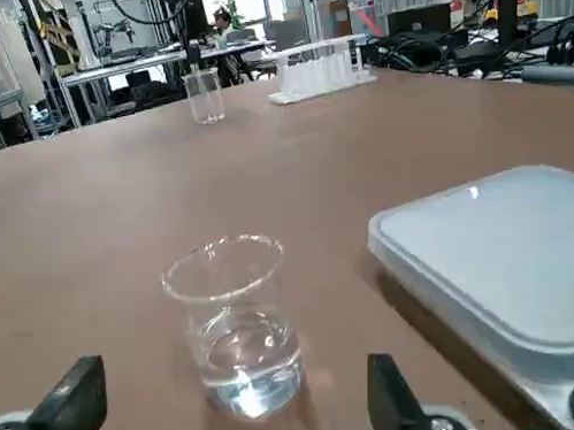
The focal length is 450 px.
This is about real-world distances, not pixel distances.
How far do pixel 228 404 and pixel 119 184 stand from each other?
47.8 cm

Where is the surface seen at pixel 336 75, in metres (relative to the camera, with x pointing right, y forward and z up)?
(0.104, 0.938, 0.296)

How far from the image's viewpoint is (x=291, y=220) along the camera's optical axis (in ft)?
1.333

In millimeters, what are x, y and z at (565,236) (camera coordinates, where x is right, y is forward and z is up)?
(145, 239, -11)

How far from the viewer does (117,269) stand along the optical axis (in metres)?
0.382

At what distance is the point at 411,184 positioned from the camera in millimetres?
429

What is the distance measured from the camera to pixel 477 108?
613mm

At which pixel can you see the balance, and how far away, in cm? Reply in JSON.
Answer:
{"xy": [540, 269], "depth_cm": 21.7}

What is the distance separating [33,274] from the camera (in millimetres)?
404

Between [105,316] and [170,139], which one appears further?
[170,139]

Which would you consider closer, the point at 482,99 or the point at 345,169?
the point at 345,169

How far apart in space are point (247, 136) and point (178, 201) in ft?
0.837

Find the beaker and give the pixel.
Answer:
[237,324]

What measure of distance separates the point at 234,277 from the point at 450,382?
11.5 centimetres

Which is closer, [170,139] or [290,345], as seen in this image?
[290,345]

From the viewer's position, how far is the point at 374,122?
657 mm

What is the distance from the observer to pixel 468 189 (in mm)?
303

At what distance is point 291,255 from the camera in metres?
0.348

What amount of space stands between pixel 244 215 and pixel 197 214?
0.190ft
